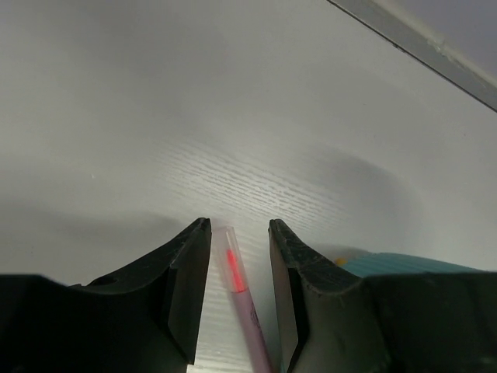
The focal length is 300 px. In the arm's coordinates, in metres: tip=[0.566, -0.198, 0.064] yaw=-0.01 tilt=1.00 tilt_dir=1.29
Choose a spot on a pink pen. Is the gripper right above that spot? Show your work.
Pink pen: pixel (225, 245)
Going straight down, the gripper lands at: (216, 221)
Error right in the image ≈ 0.005 m
Error up in the image ≈ -0.015 m
Image right, in the arm's axes = (cos(yaw), sin(yaw)) = (cos(-0.01), sin(-0.01)) = (1.000, -0.010)
Image up, in the arm's axes = (-sin(yaw), cos(yaw)) = (0.010, 1.000)
Move = error right × image right + error up × image up = 0.005 × (1.000, -0.010) + (-0.015) × (0.010, 1.000) = (0.005, -0.015) m
Target = tip + move = (0.566, -0.198) + (0.005, -0.015) = (0.571, -0.213) m
Length of the move = √(0.005² + (-0.015)²) = 0.016 m
Lined up (within 0.02 m)? 0.016 < 0.02, so yes
